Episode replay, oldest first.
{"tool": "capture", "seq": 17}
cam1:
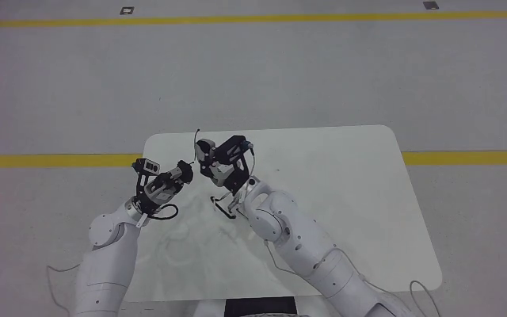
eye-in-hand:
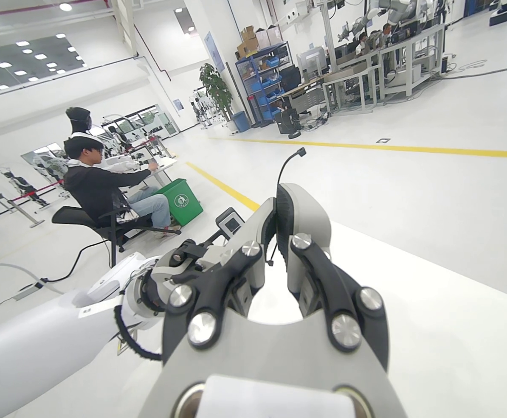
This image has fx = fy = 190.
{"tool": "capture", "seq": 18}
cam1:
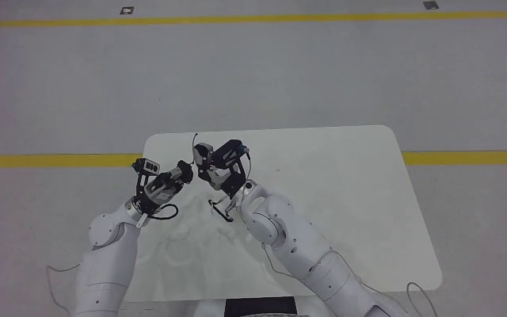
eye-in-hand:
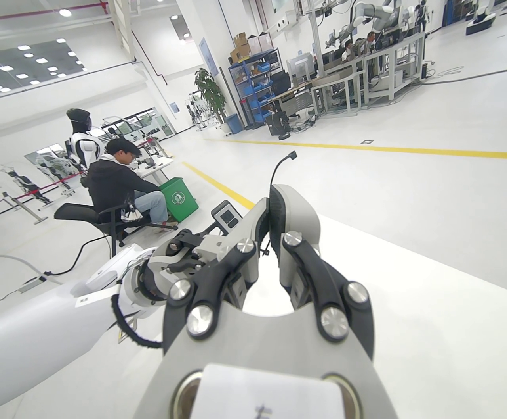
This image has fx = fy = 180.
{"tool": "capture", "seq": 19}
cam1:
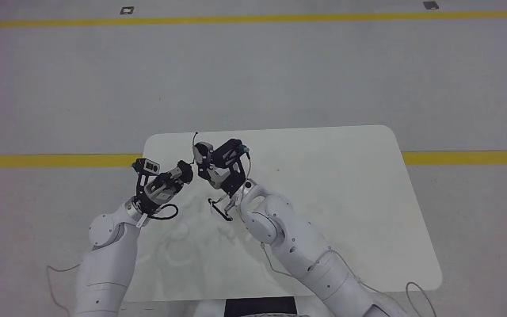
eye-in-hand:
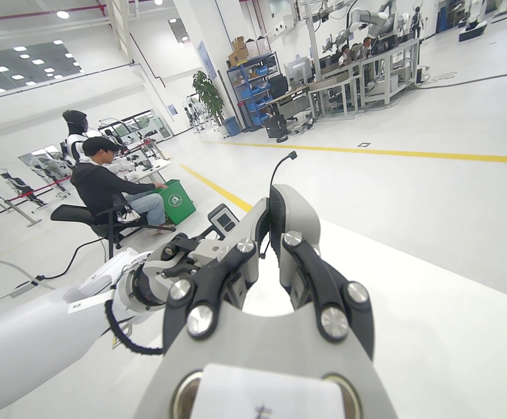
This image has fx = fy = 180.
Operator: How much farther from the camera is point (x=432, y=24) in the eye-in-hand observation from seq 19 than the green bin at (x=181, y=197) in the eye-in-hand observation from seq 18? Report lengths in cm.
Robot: 249 cm
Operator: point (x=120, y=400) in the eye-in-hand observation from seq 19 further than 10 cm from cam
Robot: yes
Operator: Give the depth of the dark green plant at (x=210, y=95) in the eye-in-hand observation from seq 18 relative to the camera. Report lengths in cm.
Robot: 496 cm
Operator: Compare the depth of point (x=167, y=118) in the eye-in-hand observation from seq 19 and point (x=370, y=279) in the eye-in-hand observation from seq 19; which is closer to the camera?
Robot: point (x=370, y=279) in the eye-in-hand observation from seq 19
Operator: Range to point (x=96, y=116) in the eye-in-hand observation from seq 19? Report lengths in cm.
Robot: 529 cm
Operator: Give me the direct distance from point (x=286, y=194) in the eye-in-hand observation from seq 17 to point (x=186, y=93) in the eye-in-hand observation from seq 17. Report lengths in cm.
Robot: 769 cm
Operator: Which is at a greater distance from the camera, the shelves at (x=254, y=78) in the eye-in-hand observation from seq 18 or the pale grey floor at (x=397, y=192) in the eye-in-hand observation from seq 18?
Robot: the shelves
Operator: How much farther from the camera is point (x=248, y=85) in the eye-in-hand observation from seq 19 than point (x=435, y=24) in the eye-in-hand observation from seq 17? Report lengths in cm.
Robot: 192 cm
